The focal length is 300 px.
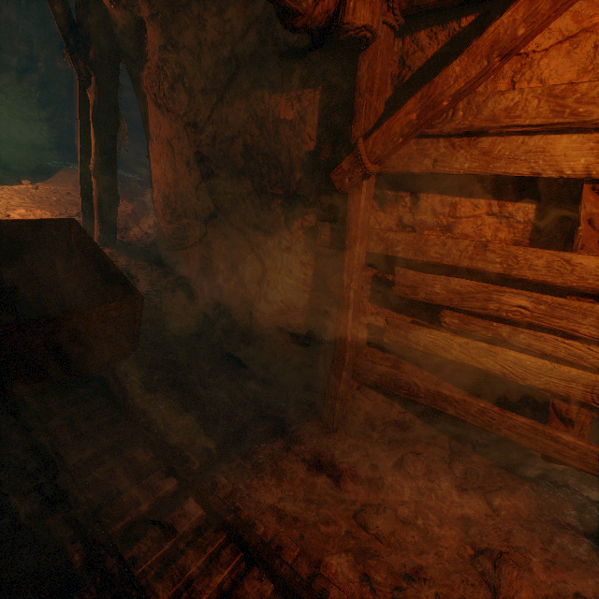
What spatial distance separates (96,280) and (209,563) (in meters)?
2.83

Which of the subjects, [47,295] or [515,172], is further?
[47,295]

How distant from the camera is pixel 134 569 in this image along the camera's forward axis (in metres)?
2.08

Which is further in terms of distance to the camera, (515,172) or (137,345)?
(137,345)

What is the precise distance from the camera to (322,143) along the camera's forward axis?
9.07ft

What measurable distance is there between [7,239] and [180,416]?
8.20 feet

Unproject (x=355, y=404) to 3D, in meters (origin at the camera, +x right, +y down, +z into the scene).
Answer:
(0.61, 1.16, 3.30)

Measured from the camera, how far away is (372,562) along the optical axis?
234cm

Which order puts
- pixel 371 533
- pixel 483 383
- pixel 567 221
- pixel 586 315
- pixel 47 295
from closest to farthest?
pixel 586 315 → pixel 567 221 → pixel 371 533 → pixel 483 383 → pixel 47 295

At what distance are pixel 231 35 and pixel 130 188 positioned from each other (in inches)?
245

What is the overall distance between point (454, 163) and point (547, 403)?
2.40 m

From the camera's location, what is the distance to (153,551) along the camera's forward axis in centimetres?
219

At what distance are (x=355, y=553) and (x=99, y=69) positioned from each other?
6392 mm

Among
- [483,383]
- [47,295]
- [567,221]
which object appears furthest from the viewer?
[47,295]

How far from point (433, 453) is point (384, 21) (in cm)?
382

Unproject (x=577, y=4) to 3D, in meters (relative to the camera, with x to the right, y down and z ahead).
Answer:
(1.75, -1.85, 1.88)

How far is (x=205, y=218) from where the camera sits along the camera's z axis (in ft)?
15.1

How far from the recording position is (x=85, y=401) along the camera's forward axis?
3227 mm

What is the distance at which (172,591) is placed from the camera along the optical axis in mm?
1999

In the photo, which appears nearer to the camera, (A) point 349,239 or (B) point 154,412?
(A) point 349,239

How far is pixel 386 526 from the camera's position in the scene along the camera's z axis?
252cm

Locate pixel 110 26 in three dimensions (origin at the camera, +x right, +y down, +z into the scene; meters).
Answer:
(-2.53, -3.67, 4.02)

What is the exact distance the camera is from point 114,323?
269cm
